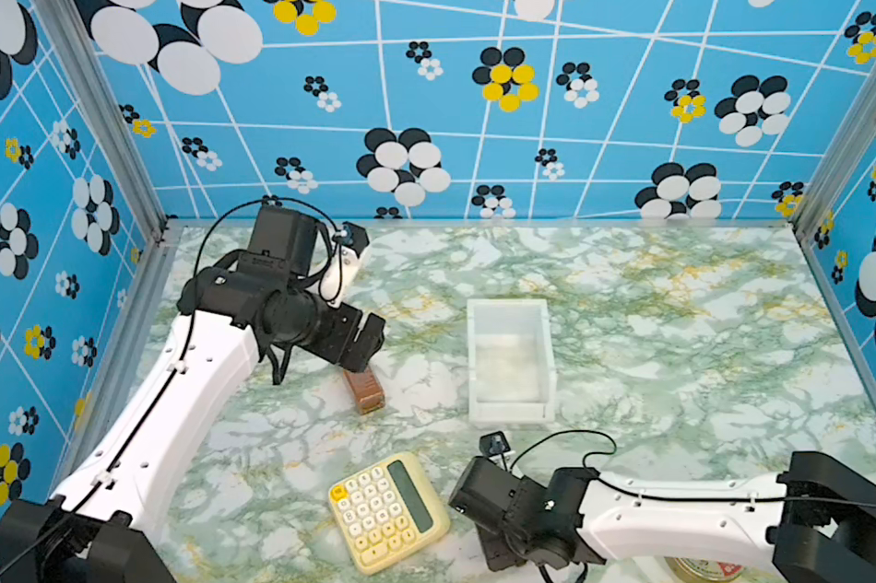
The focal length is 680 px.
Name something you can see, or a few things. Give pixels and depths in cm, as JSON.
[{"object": "yellow calculator", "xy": [385, 512], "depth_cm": 86.9}]
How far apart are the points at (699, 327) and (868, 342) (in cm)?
27.2
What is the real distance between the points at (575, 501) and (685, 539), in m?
0.108
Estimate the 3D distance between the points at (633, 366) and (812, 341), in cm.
28.8
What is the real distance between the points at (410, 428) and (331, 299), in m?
0.329
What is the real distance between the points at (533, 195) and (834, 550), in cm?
85.1
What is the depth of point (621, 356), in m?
1.050
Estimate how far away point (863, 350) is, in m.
1.098
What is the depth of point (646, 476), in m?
0.927
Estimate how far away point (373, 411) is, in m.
0.985
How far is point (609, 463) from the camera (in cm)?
93.6
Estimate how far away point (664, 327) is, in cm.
108.4
